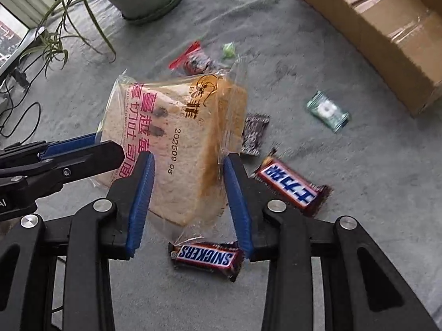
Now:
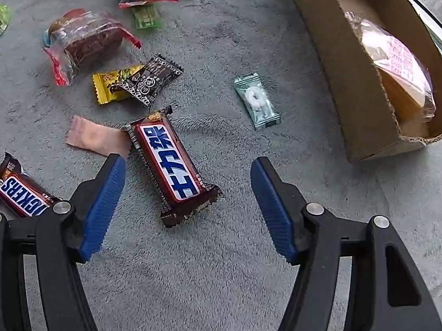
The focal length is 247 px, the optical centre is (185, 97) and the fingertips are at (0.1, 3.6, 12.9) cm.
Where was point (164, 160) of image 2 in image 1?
[285, 185]
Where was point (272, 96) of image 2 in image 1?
[338, 102]
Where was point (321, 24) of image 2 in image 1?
[344, 21]
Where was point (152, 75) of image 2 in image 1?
[251, 132]
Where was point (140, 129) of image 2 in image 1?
[262, 173]
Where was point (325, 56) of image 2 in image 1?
[360, 46]
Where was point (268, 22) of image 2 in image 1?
[308, 42]
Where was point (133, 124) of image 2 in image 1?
[256, 172]
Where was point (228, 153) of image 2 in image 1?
[325, 159]
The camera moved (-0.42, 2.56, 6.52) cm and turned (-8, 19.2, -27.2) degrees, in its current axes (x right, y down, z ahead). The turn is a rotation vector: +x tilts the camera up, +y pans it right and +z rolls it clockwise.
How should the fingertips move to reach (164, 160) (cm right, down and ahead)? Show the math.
Same point in image 1: (285, 185)
Lens distortion: too large to triangulate
Depth ≈ 14.6 cm
Right of the camera = (x - centre x) × depth / focal length = (164 - 185) × 14.6 / 247 = -1.2 cm
Down from the camera = (y - centre y) × depth / focal length = (160 - 97) × 14.6 / 247 = 3.7 cm
From the fingertips = (right, down, depth) - fingertips = (-1.2, 3.7, 14.6) - (0.1, 3.6, 12.9) = (-1.3, 0.1, 1.7) cm
Would the fingertips close on that exact spot? no
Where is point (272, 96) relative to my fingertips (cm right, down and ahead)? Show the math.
Same point in image 1: (338, 102)
Lens distortion: too large to triangulate
Depth ≈ 19.3 cm
Right of the camera ≈ 7.1 cm
Down from the camera ≈ 0.0 cm
From the fingertips = (right, down, depth) - fingertips = (7.1, 0.0, 19.3) - (0.1, 3.6, 12.9) = (7.0, -3.6, 6.4) cm
Would the fingertips close on that exact spot? no
